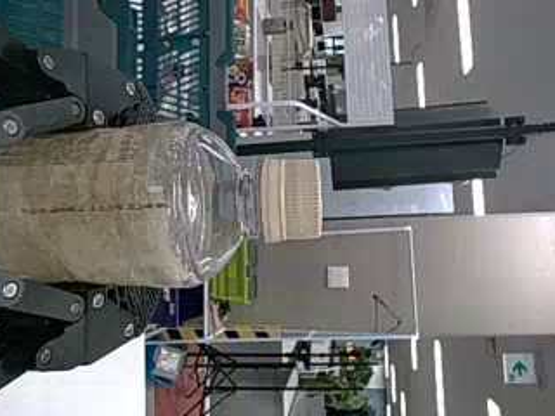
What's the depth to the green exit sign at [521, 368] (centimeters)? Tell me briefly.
From the viewpoint of this photo, the green exit sign at [521, 368] is 298.1 cm away.

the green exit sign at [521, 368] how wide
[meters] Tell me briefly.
The real-world width of the green exit sign at [521, 368] is close to 0.241 m.

